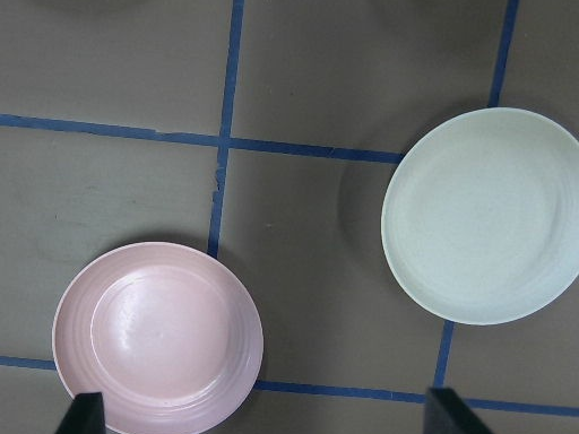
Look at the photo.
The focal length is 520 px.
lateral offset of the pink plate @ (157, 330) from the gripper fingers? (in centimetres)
Left: 7.7 centimetres
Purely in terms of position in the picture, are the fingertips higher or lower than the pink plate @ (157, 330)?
Lower
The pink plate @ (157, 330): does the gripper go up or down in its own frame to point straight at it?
Down
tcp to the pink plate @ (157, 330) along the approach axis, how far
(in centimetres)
35.1 centimetres
